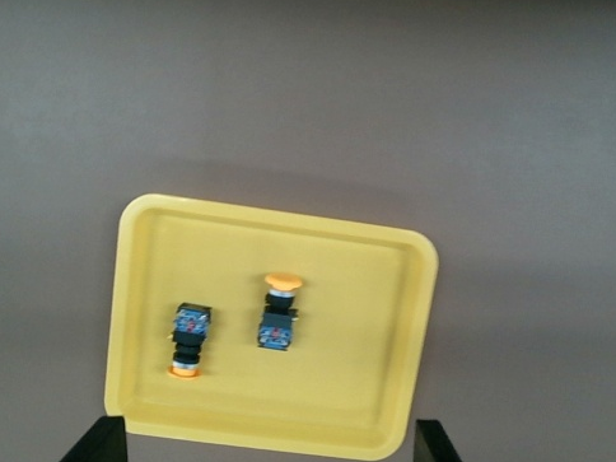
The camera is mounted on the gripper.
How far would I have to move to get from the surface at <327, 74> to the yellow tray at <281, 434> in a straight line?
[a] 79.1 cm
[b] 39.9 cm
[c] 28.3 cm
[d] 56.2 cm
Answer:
[b]
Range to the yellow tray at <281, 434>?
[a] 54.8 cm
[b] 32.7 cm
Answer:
[a]
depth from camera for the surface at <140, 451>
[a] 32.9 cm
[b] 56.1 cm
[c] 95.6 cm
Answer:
[b]
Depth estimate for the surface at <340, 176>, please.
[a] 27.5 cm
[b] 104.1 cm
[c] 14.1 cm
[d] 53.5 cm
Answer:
[d]
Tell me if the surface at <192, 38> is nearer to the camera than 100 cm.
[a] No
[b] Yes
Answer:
[b]
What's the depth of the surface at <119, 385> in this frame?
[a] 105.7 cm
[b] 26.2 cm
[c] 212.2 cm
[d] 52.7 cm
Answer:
[d]
